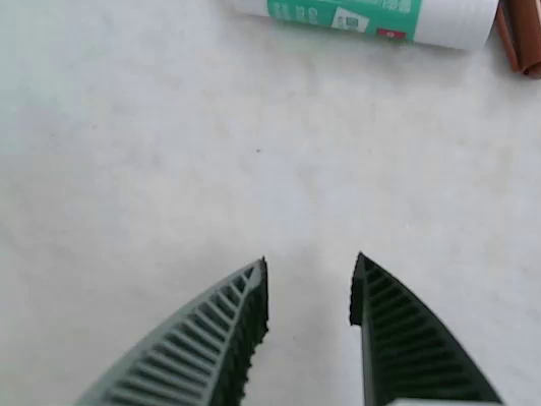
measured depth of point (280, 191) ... 15.5 centimeters
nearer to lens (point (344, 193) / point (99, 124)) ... point (344, 193)
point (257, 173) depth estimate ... 15.8 centimeters
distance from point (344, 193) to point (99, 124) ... 9.5 centimeters
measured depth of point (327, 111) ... 15.6 centimeters
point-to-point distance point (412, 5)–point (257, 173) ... 7.3 centimeters
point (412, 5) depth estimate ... 14.1 centimeters
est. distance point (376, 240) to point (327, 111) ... 4.7 centimeters
